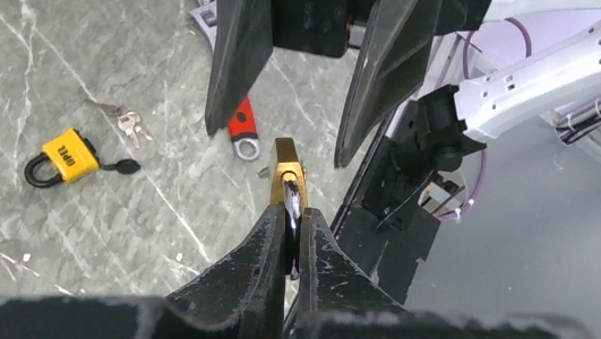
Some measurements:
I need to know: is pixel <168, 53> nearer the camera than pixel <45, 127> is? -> no
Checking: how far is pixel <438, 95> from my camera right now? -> 562 millimetres
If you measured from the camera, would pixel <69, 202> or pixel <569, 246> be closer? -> pixel <69, 202>
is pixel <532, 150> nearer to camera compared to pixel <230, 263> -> no
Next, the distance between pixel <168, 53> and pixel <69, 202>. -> 218 millimetres
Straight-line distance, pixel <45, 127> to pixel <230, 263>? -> 500 millimetres
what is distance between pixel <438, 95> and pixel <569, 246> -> 382 millimetres
